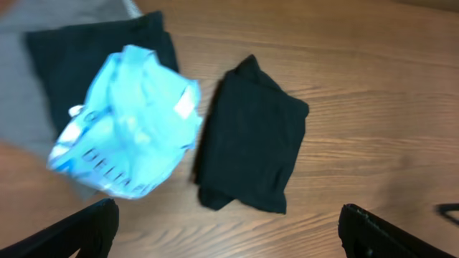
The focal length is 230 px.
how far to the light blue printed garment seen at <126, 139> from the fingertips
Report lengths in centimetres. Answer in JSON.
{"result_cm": 24.1}
